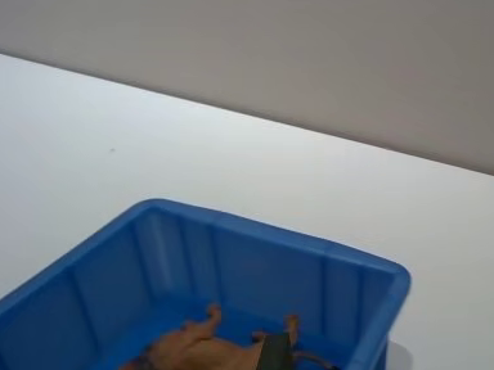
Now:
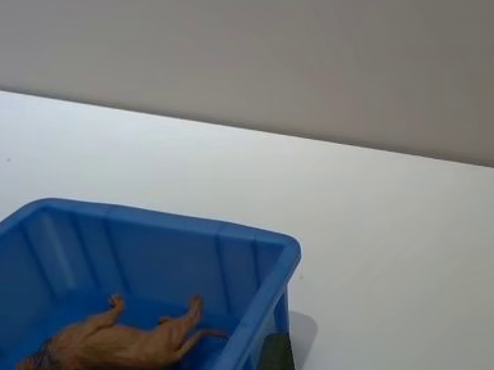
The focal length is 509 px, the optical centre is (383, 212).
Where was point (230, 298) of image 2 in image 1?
[327, 321]
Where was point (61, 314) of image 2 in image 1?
[157, 315]
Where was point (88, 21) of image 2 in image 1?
[198, 20]
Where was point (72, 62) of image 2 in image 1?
[179, 59]
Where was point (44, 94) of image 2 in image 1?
[148, 88]
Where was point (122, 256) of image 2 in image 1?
[223, 264]
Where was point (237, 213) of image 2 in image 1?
[330, 227]
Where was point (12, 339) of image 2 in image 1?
[111, 338]
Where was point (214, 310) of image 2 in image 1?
[308, 330]
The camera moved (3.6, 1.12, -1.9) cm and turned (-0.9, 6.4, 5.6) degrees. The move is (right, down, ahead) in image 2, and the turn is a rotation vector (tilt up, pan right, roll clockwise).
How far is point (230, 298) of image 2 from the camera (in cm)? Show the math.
Match in image 1: (327, 321)
Lens distortion: small
With the camera's turn undone = (327, 321) rotated by (0.9, -6.4, -5.6) degrees = (280, 322)
Disparity in x = 280 - 230 = 50 px
Pixels from centre = 280 - 383 = -103 px
Depth = (focal length * move right - pixels from centre * move ahead) / disparity = (509 * 3.6 - (-103) * (-1.9)) / 50 = (1832.4 - 195.7) / 50 = 1636.7 / 50 = 32.7 cm
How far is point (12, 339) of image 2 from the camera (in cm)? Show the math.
Match in image 1: (111, 338)
Lens distortion: too large to triangulate
Depth ~ 30.0 cm
